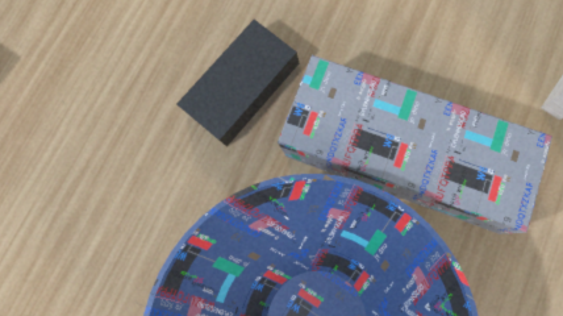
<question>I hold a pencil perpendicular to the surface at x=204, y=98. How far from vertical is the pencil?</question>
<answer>approx. 0°</answer>
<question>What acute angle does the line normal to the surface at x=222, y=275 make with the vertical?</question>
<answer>approx. 55°</answer>
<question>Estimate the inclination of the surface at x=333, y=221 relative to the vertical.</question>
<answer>approx. 34°</answer>
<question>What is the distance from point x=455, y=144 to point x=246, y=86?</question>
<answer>approx. 126 mm</answer>
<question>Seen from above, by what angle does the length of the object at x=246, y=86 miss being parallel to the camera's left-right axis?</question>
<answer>approx. 50°</answer>
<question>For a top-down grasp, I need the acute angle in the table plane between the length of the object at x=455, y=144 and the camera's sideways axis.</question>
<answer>approx. 21°</answer>
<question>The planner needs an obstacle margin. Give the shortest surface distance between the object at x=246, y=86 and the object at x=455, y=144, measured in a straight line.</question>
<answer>approx. 16 mm</answer>
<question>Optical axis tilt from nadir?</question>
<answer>approx. 11°</answer>
